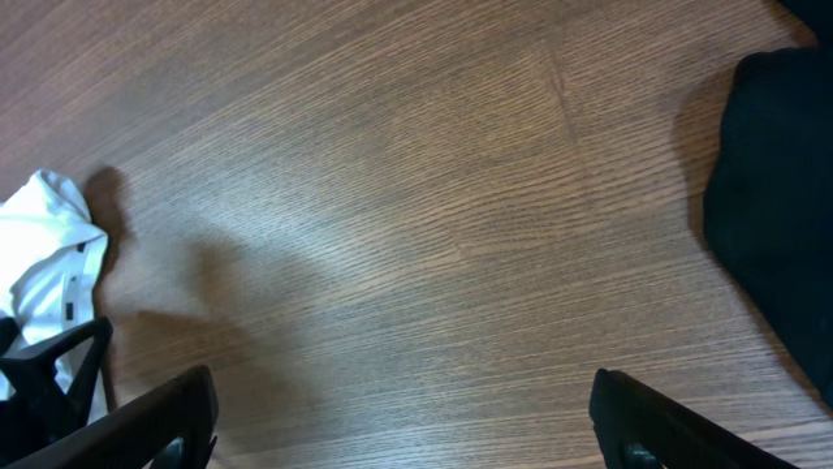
Prompt: In this image, is the white fabric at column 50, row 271 less than 8.6 inches from the tips of the fingers?
Response: no

Prompt: Side of the black garment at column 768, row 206 with respect to the end effector: left or right?
Response: right

Prompt: By how much should the gripper move forward to bring its tips level with the black garment? [inches] Digits only.
Response: 4.2

